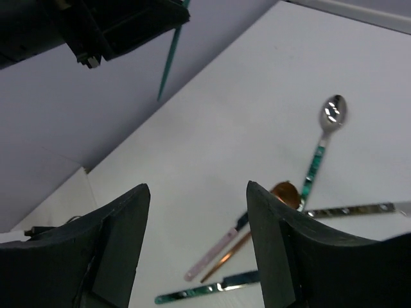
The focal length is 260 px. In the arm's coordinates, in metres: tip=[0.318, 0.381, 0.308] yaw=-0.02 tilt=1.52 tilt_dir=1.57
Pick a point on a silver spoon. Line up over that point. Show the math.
Silver spoon: pixel (332, 110)
Where the gripper would land: (288, 276)
Error right in the picture ≈ 0.126 m
Error up in the picture ≈ 0.234 m
Picture right, in the arm's axes = (cos(yaw), sin(yaw)) = (cos(-0.02), sin(-0.02)) = (1.000, -0.020)
Picture up, in the arm's axes = (-sin(yaw), cos(yaw)) = (0.020, 1.000)
Move = error right * picture right + error up * picture up = 0.126 * (1.000, -0.020) + 0.234 * (0.020, 1.000) = (0.131, 0.231) m
Target = tip + move = (0.318, 0.381) + (0.131, 0.231) = (0.449, 0.612) m
Length of the move = sqrt(0.131^2 + 0.231^2) = 0.266 m
Lined up to begin with (within 0.02 m)? 0.266 >= 0.02, so no
